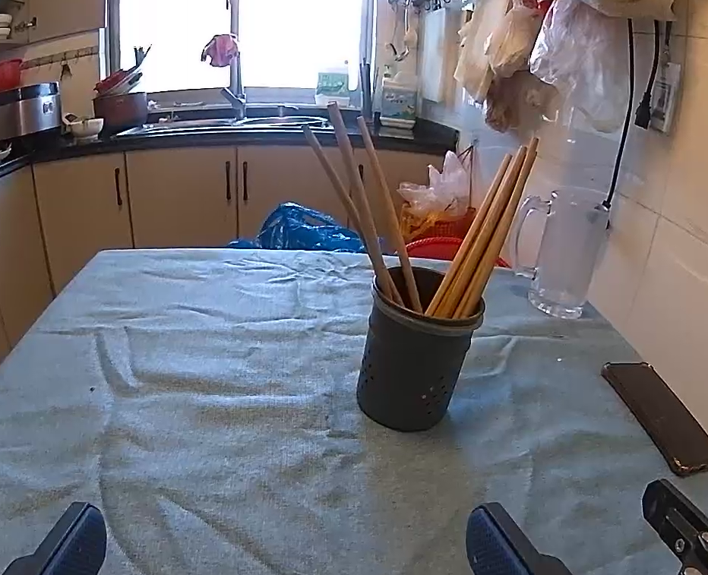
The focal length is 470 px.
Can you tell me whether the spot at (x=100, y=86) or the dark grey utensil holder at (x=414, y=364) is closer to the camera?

the dark grey utensil holder at (x=414, y=364)

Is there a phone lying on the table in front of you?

Yes, on the right side.

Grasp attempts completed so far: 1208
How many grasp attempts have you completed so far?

I have completed 1208 grasp attempts so far.

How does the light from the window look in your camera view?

The window is very bright and overexposed, while the rest of the room is still clearly visible.

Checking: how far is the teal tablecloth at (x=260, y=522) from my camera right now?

25.0 centimeters

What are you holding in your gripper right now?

Nothing, it's empty.

